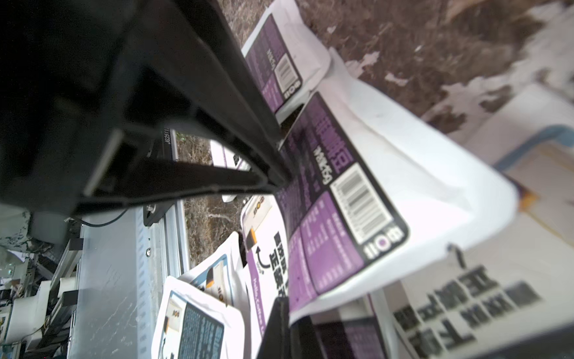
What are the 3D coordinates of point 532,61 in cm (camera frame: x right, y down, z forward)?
(8.6, -3.8, 7.7)

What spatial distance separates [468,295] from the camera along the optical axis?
72mm

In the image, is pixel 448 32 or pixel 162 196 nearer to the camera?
pixel 162 196

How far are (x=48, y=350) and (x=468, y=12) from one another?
1164 millimetres

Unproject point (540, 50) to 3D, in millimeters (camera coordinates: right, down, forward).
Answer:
(87, -41, 76)

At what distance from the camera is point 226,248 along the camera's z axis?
0.544 feet

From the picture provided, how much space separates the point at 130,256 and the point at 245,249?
0.258 metres

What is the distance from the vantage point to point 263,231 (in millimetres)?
135

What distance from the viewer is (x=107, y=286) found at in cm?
36.0

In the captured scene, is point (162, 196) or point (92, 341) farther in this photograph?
point (92, 341)

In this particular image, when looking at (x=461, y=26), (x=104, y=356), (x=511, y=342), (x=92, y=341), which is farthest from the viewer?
(x=92, y=341)

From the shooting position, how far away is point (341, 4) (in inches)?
5.41

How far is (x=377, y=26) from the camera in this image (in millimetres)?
119

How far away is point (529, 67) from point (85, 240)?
0.772 meters

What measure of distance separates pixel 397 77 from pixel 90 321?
57.6 centimetres

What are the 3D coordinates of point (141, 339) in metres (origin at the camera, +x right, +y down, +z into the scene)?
(-0.162, 0.166, 0.242)

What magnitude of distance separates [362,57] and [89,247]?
66.2 cm

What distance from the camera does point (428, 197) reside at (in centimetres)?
6.9

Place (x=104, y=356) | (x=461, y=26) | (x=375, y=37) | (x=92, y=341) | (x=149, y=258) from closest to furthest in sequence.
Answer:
(x=461, y=26) → (x=375, y=37) → (x=149, y=258) → (x=104, y=356) → (x=92, y=341)

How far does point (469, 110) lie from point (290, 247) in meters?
0.092

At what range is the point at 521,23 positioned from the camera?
0.081 meters

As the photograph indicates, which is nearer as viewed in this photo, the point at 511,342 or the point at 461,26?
the point at 511,342

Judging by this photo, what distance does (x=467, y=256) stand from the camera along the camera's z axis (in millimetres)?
73
